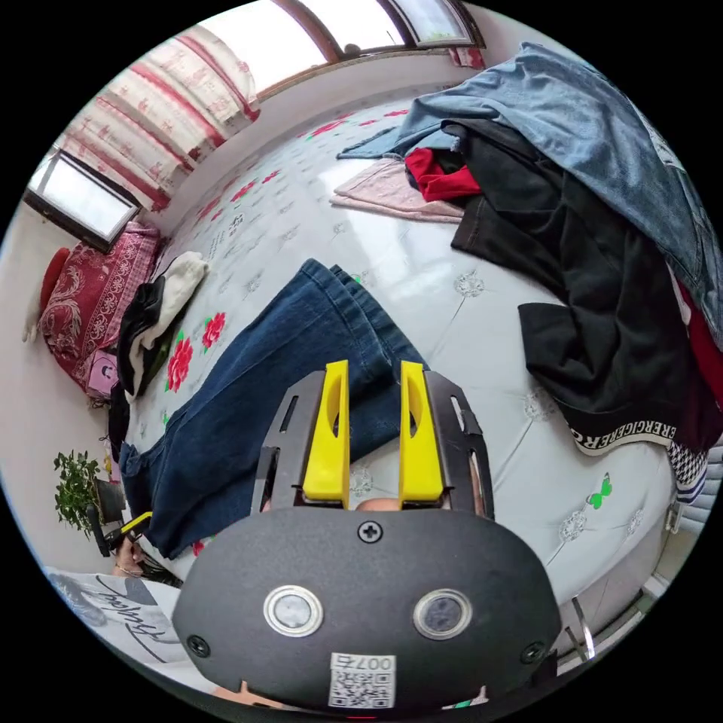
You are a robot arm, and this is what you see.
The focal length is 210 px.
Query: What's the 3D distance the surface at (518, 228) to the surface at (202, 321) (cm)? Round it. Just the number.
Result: 57
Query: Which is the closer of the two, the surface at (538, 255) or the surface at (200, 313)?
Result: surface at (538, 255)
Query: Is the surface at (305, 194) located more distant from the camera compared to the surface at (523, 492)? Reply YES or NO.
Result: YES
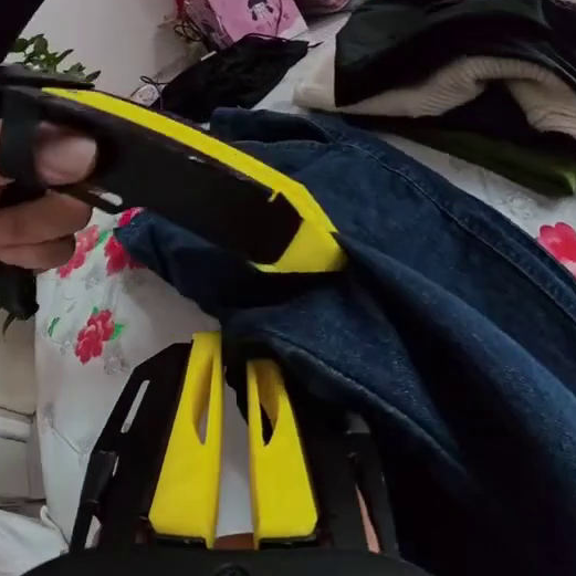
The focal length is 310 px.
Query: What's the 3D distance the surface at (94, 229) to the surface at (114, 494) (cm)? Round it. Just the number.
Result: 56
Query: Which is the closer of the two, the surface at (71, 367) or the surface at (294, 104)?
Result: surface at (71, 367)
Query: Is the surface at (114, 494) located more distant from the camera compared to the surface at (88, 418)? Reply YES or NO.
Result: NO
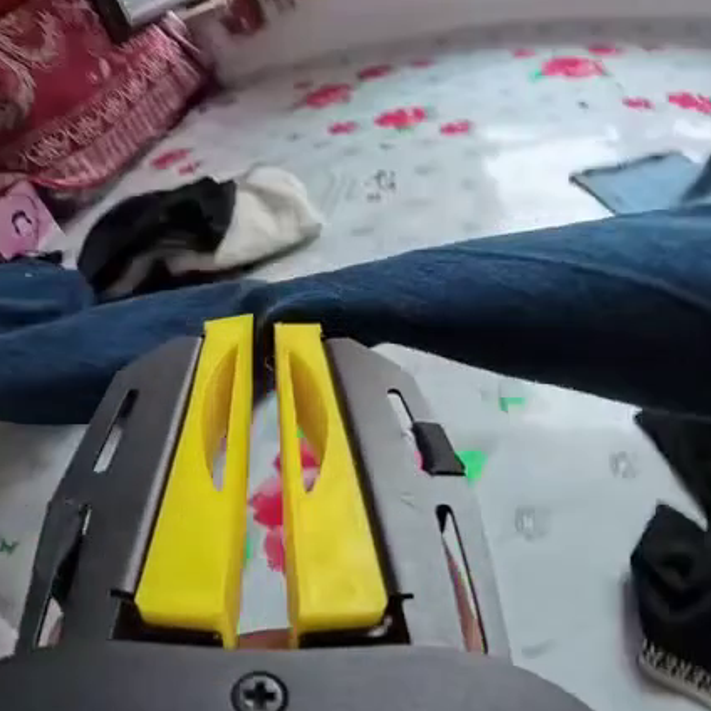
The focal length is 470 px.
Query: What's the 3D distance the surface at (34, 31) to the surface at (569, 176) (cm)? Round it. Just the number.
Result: 142
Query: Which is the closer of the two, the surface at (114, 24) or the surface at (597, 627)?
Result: surface at (597, 627)
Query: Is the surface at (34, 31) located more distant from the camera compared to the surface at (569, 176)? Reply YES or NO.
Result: YES
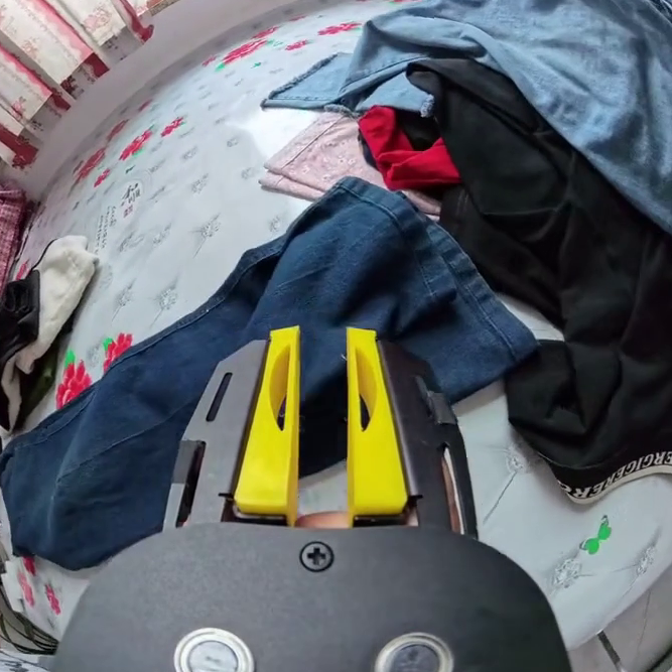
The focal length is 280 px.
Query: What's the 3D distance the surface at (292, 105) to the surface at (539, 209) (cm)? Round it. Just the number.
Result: 45
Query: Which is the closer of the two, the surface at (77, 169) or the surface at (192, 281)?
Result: surface at (192, 281)
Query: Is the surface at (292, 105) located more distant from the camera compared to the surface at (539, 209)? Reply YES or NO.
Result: YES
